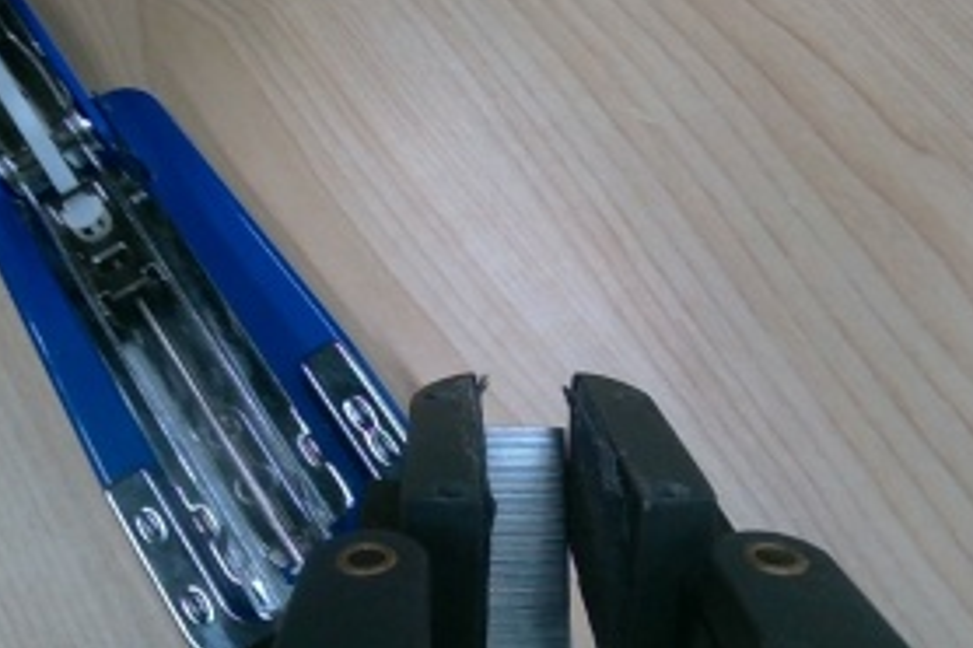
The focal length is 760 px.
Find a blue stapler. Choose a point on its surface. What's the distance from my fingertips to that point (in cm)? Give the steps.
Where the fingertips would meet: pixel (524, 446), depth: about 11.2 cm
Blue stapler: pixel (232, 408), depth: about 14.2 cm
Forward = object depth - fingertip depth = 14.2 - 11.2 = 3.0 cm
Right of the fingertips: about -5.2 cm
Down from the fingertips: about -0.5 cm
Total distance = sqrt(forward^2 + right^2 + down^2) = sqrt(3.0^2 + (-5.2)^2 + (-0.5)^2) = 6.0 cm
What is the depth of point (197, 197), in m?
0.164
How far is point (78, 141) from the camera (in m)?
0.146
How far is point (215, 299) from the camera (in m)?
0.143
